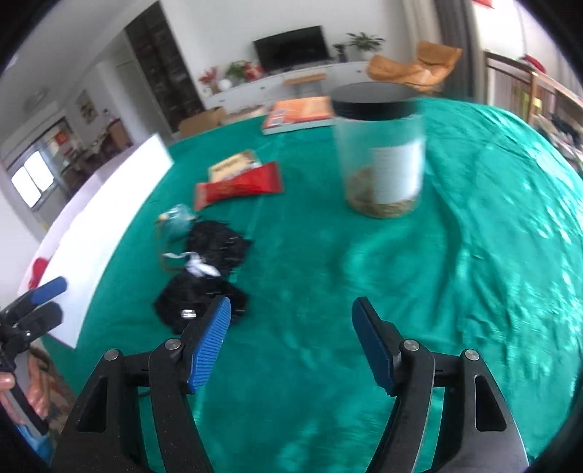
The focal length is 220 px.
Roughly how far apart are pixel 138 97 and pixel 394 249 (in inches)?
193.27

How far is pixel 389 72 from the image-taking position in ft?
4.445

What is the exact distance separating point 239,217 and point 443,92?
9.217 feet

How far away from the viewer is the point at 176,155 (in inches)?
20.89

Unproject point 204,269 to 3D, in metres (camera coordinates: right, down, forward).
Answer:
(-0.071, 0.024, 0.181)

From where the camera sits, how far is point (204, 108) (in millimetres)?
2615

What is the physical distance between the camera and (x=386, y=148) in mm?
145

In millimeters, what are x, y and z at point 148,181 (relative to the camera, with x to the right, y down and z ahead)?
(-320, -136, 429)

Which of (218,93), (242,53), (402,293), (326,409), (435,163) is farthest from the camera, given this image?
(218,93)

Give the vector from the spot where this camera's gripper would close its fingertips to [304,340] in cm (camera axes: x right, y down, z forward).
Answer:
(1.0, 3.5, 2.2)

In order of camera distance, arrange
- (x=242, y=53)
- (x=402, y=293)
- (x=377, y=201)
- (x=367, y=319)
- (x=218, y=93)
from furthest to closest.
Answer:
(x=218, y=93), (x=242, y=53), (x=377, y=201), (x=402, y=293), (x=367, y=319)

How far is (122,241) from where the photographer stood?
0.326m

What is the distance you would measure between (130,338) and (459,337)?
0.305 meters

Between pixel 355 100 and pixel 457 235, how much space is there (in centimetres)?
14.5

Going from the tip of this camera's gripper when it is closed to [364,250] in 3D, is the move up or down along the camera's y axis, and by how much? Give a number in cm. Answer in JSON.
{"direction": "up", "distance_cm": 2.8}

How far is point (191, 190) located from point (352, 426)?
38.7cm

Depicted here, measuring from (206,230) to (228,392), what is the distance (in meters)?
0.155

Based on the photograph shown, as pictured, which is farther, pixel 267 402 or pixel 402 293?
pixel 402 293

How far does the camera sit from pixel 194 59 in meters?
2.103

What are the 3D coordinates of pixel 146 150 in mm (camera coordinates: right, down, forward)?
(-331, -210, 418)

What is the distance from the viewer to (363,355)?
132 millimetres

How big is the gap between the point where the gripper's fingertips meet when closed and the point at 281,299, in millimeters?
51

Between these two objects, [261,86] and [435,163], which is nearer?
[435,163]

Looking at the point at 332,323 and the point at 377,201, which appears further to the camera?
the point at 377,201

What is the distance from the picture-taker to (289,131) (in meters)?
0.407

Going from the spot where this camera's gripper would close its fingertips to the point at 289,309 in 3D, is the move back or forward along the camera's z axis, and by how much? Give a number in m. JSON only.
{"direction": "forward", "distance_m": 0.041}

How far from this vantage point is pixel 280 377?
13.6cm
